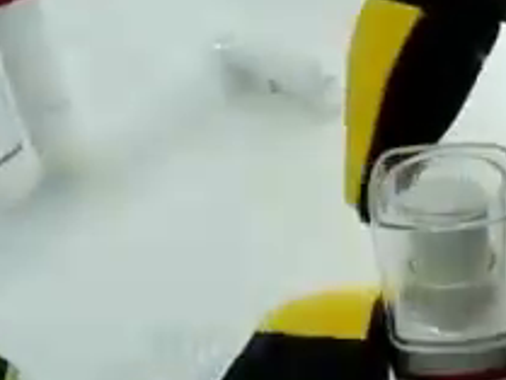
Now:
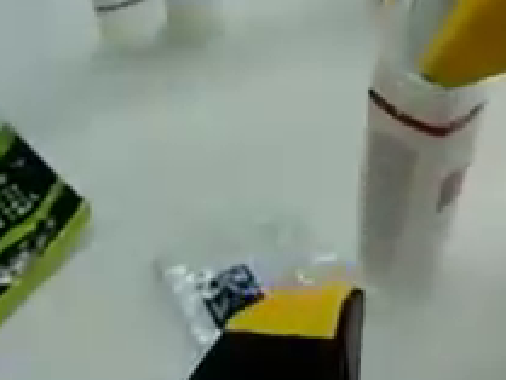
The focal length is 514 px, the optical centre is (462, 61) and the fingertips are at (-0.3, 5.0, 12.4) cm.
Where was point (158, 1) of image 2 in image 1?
[28, 152]
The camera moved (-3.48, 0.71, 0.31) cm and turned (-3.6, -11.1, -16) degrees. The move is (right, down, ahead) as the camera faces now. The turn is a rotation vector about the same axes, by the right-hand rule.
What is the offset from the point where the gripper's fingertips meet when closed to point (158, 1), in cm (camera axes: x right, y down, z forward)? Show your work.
In image 1: (28, 152)
Lens distortion: too large to triangulate
Depth by eye ≈ 26.8 cm
Right of the camera ≈ -18.2 cm
Down from the camera ≈ -3.7 cm
Offset = (right, down, depth) − fingertips = (-18.2, -3.7, 26.8) − (-0.3, 5.0, 12.4) = (-17.9, -8.7, 14.4) cm
Between the fingers? no
